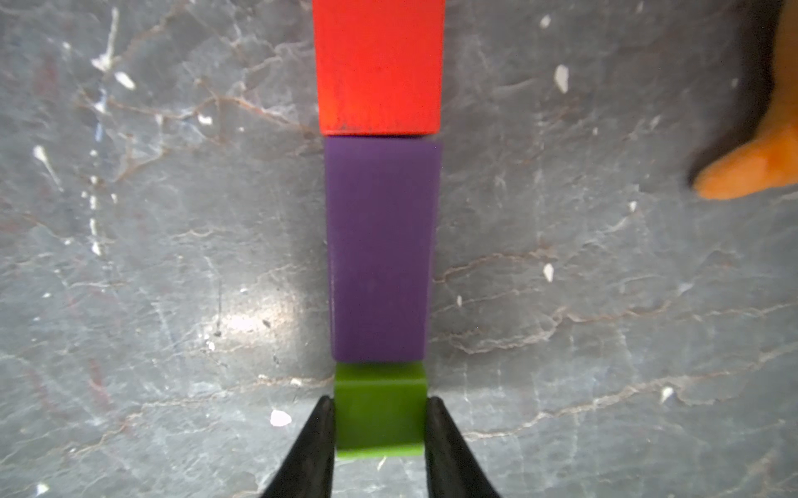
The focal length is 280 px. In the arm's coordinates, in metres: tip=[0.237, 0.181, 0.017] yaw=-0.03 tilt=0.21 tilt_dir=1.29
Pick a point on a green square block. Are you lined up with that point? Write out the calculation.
Green square block: at (379, 410)
Going straight down, the gripper lands at: (388, 408)
Error right in the picture ≈ -0.003 m
Error up in the picture ≈ 0.007 m
Picture right, in the arm's axes = (cos(yaw), sin(yaw)) = (cos(-0.03), sin(-0.03)) = (1.000, -0.030)
Picture up, in the arm's axes = (-sin(yaw), cos(yaw)) = (0.030, 1.000)
Move = error right × picture right + error up × picture up = -0.003 × (1.000, -0.030) + 0.007 × (0.030, 1.000) = (-0.003, 0.007) m
Goal = tip + move = (0.237, 0.181) + (-0.003, 0.007) = (0.234, 0.188) m
Length of the move = √((-0.003)² + 0.007²) = 0.008 m
Lined up (within 0.02 m)? 0.008 < 0.02, so yes
